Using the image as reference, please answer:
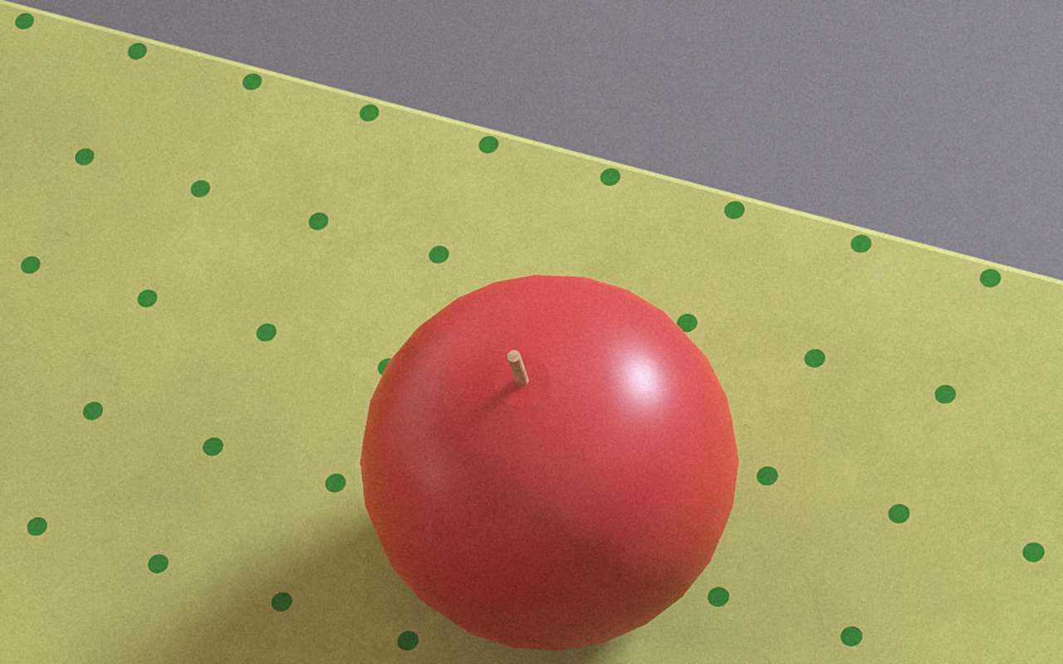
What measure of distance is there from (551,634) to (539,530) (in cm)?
2.8

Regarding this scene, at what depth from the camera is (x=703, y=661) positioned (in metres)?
0.84

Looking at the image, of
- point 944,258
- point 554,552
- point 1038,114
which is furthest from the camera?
point 1038,114

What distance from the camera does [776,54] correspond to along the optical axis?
1.76 m

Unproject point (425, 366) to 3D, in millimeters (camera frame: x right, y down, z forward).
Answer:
(-21, 7, 805)

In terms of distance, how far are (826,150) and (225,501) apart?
893 mm

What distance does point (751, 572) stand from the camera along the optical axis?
84.4 cm

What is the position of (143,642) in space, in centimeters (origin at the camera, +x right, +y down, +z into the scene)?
(-8.1, 6.5, 85.8)

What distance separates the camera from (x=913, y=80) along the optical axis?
1.75 m

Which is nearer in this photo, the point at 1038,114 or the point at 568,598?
the point at 568,598

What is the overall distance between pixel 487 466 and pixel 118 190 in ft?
0.52

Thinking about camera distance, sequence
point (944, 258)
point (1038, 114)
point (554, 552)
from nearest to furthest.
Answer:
point (554, 552)
point (944, 258)
point (1038, 114)

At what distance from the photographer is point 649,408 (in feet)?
2.61

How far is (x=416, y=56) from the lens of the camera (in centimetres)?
179.1

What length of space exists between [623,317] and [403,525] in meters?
0.06

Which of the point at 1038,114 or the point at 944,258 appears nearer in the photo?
the point at 944,258

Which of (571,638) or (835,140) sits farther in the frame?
(835,140)

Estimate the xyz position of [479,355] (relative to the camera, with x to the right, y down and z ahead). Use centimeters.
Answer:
(-1.0, 0.5, 79.9)

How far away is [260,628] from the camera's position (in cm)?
85.5

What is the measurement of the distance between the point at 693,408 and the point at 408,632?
0.09 metres

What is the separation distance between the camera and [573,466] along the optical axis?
2.585 feet

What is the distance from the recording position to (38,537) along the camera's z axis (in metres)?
0.87
